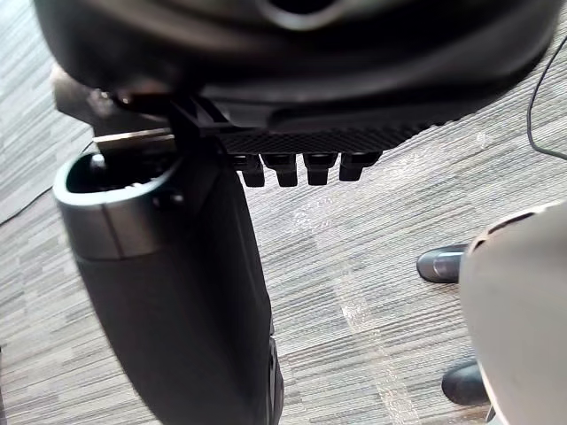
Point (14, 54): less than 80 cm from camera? nope
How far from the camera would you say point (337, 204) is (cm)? 59.0 cm
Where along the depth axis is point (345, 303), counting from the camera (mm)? 564 mm
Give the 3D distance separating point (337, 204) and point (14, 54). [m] 1.579 m
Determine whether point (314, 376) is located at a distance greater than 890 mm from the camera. nope
